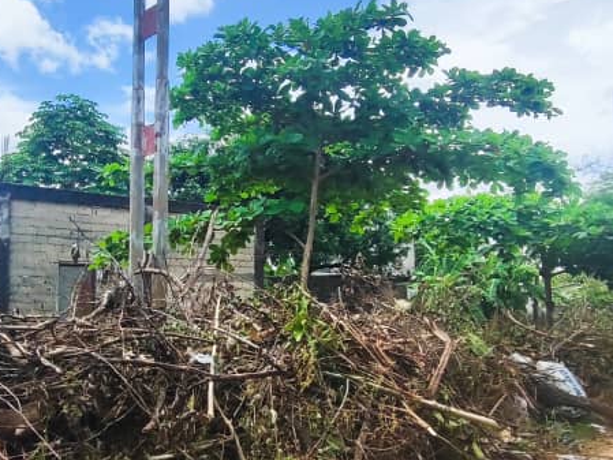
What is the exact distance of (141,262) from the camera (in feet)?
18.8

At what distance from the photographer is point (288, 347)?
4.13m

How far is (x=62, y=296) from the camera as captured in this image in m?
9.95

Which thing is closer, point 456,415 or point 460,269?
point 456,415

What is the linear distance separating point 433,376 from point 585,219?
565 centimetres

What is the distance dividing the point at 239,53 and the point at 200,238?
3199 millimetres

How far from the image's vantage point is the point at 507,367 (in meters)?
5.93

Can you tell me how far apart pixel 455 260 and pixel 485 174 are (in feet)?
6.51

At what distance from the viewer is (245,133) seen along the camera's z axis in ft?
23.9

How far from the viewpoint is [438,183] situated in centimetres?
760

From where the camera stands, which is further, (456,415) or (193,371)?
(456,415)

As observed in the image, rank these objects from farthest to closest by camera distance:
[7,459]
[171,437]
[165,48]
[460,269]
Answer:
[460,269] → [165,48] → [171,437] → [7,459]

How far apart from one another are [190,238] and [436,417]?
476cm

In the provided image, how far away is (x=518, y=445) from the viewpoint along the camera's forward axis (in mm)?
5488

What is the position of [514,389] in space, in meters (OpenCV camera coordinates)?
(1.85, 1.48, 6.00)

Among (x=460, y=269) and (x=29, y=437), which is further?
(x=460, y=269)

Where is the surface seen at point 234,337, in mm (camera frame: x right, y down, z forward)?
(-478, 691, 3939)

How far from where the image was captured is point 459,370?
5233 millimetres

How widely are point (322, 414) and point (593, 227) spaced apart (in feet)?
21.3

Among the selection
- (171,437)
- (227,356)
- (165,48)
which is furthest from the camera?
(165,48)

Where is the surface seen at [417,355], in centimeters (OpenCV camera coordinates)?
(78, 93, 471)

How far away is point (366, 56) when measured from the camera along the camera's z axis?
6.70m

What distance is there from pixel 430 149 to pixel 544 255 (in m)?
3.72
